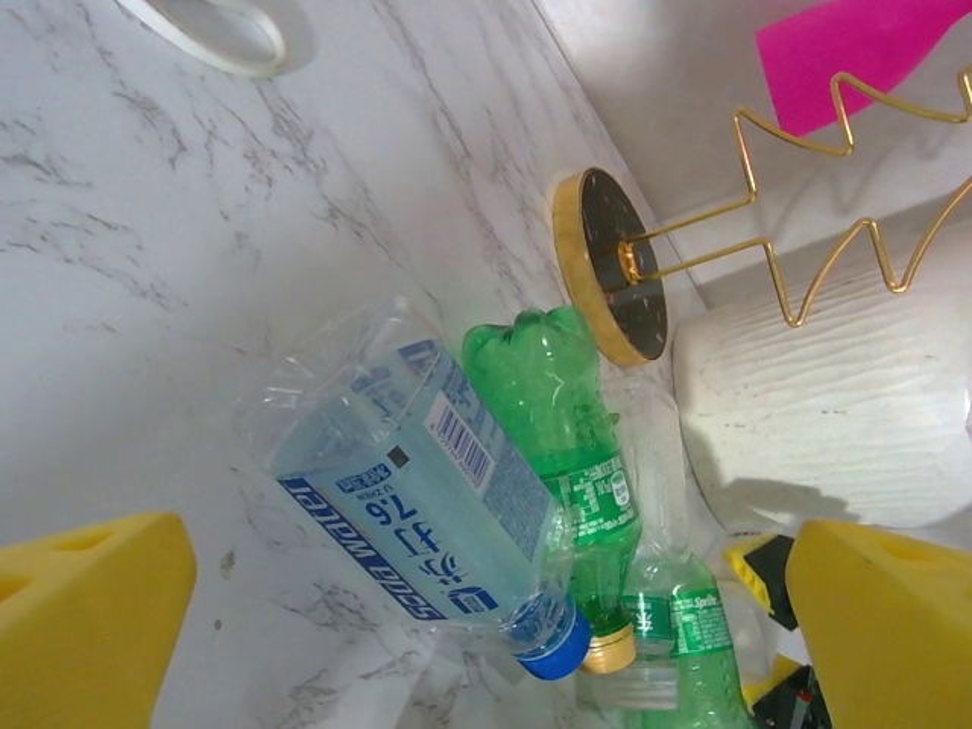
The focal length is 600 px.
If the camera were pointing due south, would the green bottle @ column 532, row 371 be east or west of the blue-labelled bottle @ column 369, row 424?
west
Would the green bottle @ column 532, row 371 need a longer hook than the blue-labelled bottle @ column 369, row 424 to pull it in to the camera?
yes
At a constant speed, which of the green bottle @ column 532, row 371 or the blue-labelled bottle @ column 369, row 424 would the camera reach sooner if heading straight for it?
the blue-labelled bottle
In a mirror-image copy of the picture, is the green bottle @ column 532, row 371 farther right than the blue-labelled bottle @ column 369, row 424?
no
